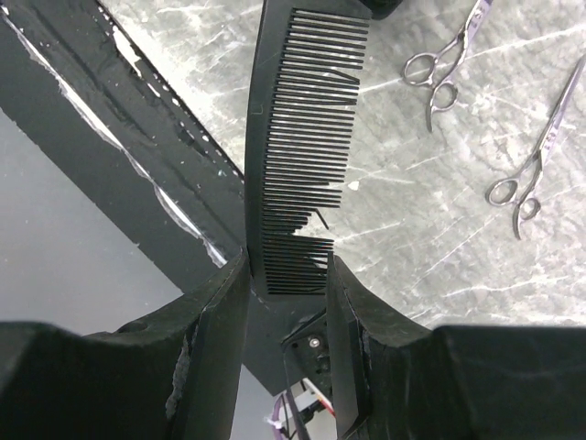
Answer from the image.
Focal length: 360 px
Operator: Which sits closer to the camera, point (70, 208) or point (534, 322), in this frame?
Robot: point (70, 208)
Operator: What's the straight distance from point (158, 104) over to point (534, 322)?
Robot: roughly 0.431 meters
Operator: How far is point (379, 45) from me, looking through this camera?
Robot: roughly 0.298 meters
Operator: If you stretched a string from point (379, 45) straight to point (70, 208), how long would it be?
Robot: roughly 0.303 meters
Operator: What distance is point (158, 104) from the camera at?
Robot: roughly 0.301 meters
Operator: Point (552, 179) — depth?
Robot: roughly 0.338 meters
Operator: How far is point (331, 165) from where the picture was taken?
Robot: roughly 0.126 meters
